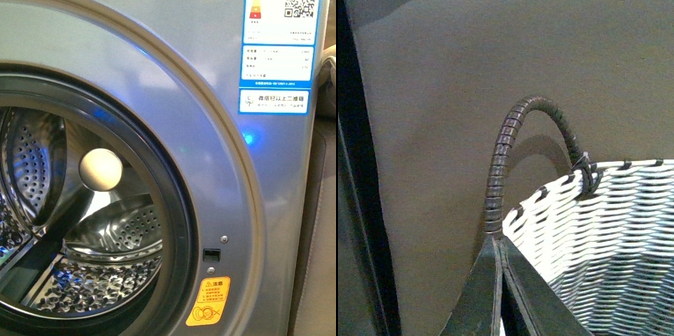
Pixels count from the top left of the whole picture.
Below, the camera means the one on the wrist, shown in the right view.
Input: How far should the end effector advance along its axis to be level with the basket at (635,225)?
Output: 7.6 in in the pointing direction.
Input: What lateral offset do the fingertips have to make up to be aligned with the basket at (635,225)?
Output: 6.5 in to the right, more or less.
